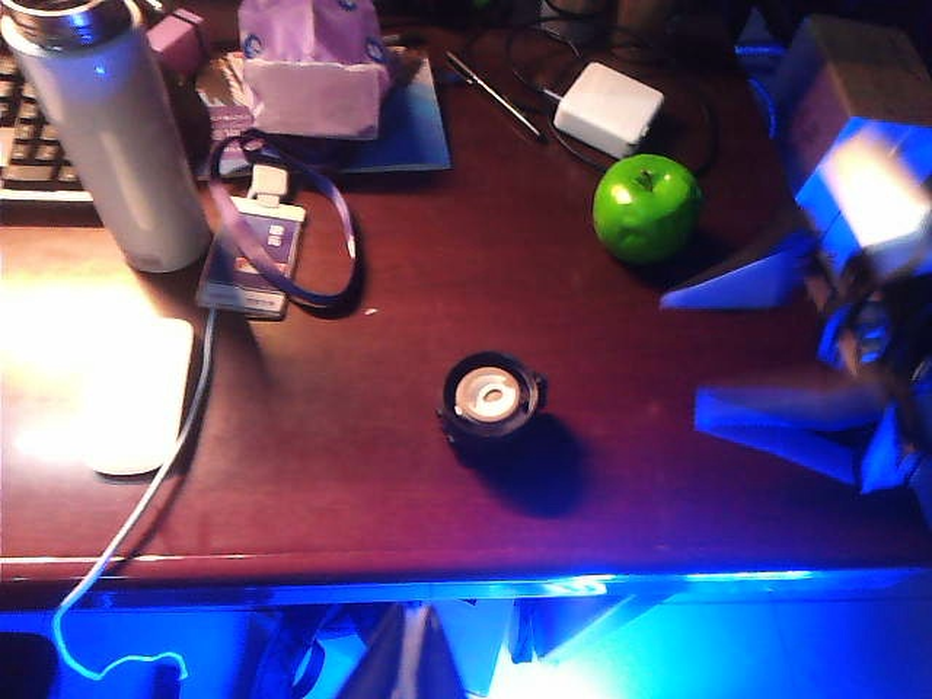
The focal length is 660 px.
- check: width of the apple < 120 millimetres? True or false?
= true
- Camera-to-white charger range in mm? Leave out the unit.
= 598
- Quick one: is the white charger under 40 millimetres wide? True or false?
= false
- Work out how far the white charger at [606, 109] is from the apple at [648, 197]. I need it in mm. Leave out the unit.
= 149
